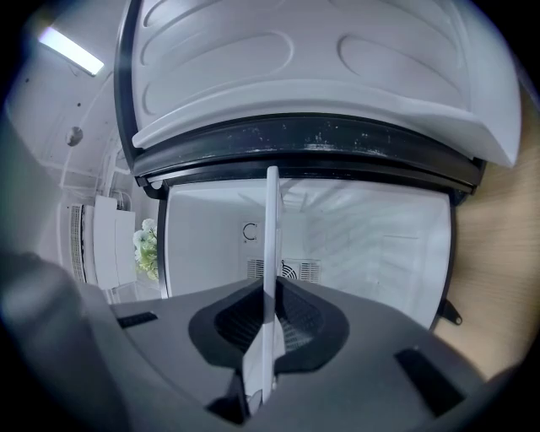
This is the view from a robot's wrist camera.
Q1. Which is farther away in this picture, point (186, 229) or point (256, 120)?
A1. point (186, 229)

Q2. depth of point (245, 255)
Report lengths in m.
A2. roughly 0.255 m

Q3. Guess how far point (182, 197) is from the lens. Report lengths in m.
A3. roughly 0.189 m

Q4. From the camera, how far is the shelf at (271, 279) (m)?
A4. roughly 0.100 m

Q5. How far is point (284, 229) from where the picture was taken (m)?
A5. roughly 0.250 m

